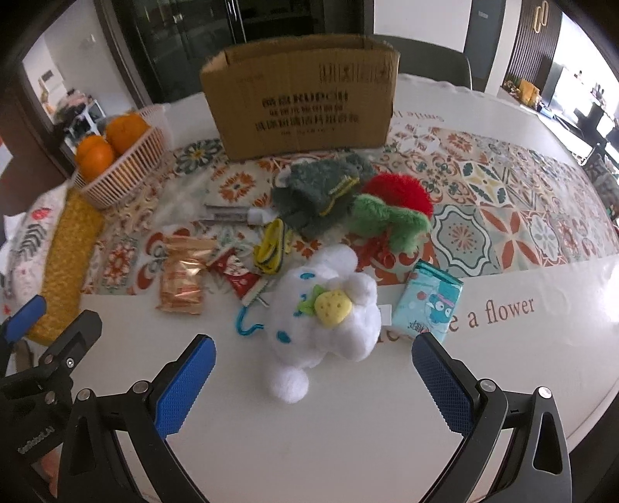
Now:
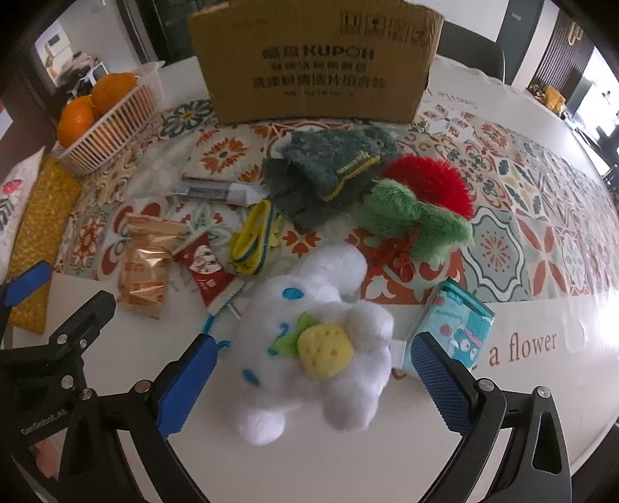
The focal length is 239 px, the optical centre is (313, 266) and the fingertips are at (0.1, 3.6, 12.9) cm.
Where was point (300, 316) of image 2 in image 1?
[314, 287]
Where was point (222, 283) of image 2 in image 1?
[251, 281]
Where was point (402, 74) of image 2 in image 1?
[371, 108]
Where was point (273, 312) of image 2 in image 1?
[295, 288]
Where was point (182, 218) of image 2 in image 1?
[211, 238]
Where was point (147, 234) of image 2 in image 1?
[185, 250]
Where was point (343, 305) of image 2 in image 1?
[342, 278]
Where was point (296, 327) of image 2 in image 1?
[312, 294]
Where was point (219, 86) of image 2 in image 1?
[229, 131]
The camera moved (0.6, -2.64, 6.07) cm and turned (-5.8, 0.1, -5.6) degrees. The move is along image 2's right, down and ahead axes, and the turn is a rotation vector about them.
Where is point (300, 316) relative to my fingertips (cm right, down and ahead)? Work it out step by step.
Match in image 1: (314, 287)
Lens distortion: small
Without the rotation = (314, 287) rotated by (5.8, -0.1, 5.6) degrees = (313, 263)
Parallax in y = 263 − 316 = -53 px
Pixels from centre = 263 − 266 = -3 px
Depth = (focal length × move down − pixels from centre × move ahead) ÷ parallax = (239 × (-2.64) − (-3) × 6.07) ÷ (-53) = (-630.96 − (-18.21)) ÷ (-53) = -612.75 ÷ (-53) = 11.6 cm
Right of the camera = (x − centre x) × depth ÷ focal length = (300 − 313) × 11.6 ÷ 239 = -0.6 cm
Down from the camera = (y − centre y) × depth ÷ focal length = (316 − 266) × 11.6 ÷ 239 = 2.4 cm
Offset = (right, down, depth) − fingertips = (-0.6, 2.4, 11.6) − (0.1, 3.6, 12.9) = (-0.7, -1.2, -1.3) cm
Between the fingers? maybe
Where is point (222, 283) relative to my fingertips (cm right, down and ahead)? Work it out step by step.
Match in image 1: (251, 281)
Lens distortion: small
Without the rotation = (251, 281) rotated by (5.8, -0.1, 5.6) degrees = (251, 251)
Parallax in y = 251 − 283 = -32 px
Pixels from centre = 251 − 266 = -15 px
Depth = (focal length × move down − pixels from centre × move ahead) ÷ parallax = (239 × (-2.64) − (-15) × 6.07) ÷ (-32) = (-630.96 − (-91.05)) ÷ (-32) = -539.91 ÷ (-32) = 16.9 cm
Right of the camera ≈ -6.8 cm
Down from the camera ≈ 1.3 cm
Offset = (right, down, depth) − fingertips = (-6.8, 1.3, 16.9) − (0.1, 3.6, 12.9) = (-6.9, -2.3, 4.0) cm
Between the fingers? no
